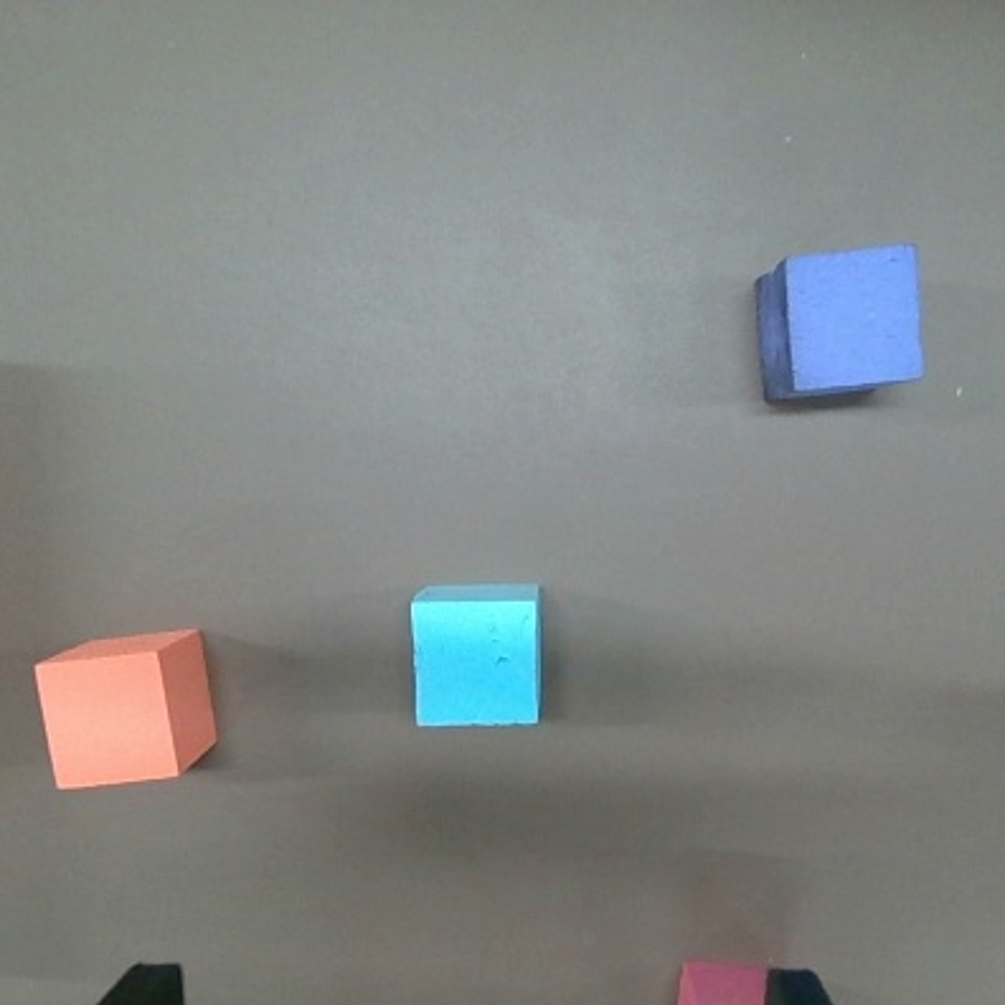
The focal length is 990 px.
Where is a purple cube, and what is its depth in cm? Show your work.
Pixel: (841, 323)
Edges: (757, 334), (919, 315)
Size in the image = √((919 - 757)² + (334 - 315)²) = 163 px
True size ≈ 7.4 cm
Depth = focal length · true size / size in the image = 990 · 7.4 / 163 = 44.9 cm
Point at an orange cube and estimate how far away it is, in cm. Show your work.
Pixel: (120, 711)
Edges: (43, 721), (212, 699)
Size in the image = √((212 - 43)² + (721 - 699)²) = 170 px
True size ≈ 8.0 cm
Depth = focal length · true size / size in the image = 990 · 8.0 / 170 = 46.6 cm
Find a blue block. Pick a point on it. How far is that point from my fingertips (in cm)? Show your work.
Where the fingertips would meet: at (479, 992), depth ≈ 16.4 cm
Blue block: at (478, 653), depth ≈ 45.9 cm
Ahead = object depth - fingertip depth = 45.9 - 16.4 = 29.5 cm
Right of the fingertips ≈ -1.9 cm
Down from the fingertips ≈ -4.7 cm
Distance = √(ahead² + right² + down²) = √(29.5² + (-1.9)² + (-4.7)²) = 29.9 cm
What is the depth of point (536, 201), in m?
0.483
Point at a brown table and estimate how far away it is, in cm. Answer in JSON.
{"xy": [356, 255], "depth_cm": 48.7}
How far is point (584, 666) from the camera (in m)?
0.522
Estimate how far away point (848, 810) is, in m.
0.535
